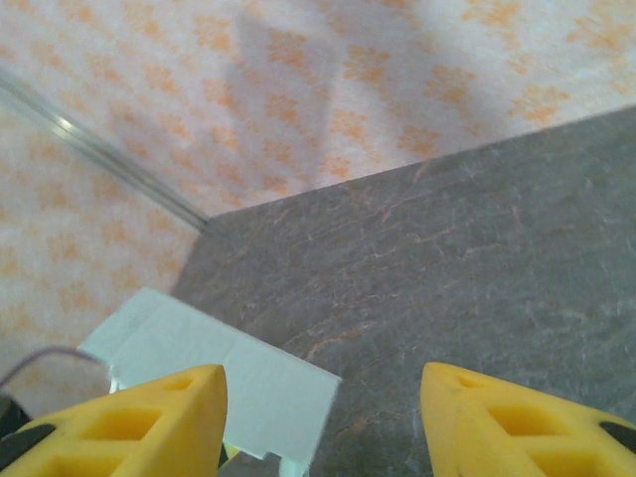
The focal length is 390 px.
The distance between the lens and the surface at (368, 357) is forty-two centimetres.
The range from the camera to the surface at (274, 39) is forty-four centimetres.
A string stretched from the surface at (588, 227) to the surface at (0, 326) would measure eighty-four centimetres.
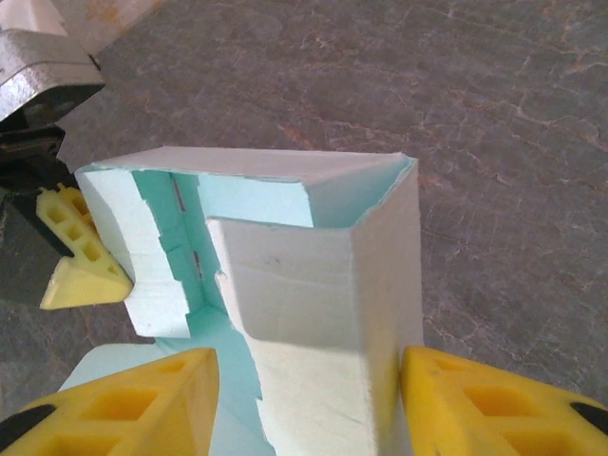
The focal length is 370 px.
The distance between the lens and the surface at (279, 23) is forty-seven centimetres.
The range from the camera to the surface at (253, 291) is nine centimetres.
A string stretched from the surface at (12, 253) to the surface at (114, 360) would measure eight centimetres.
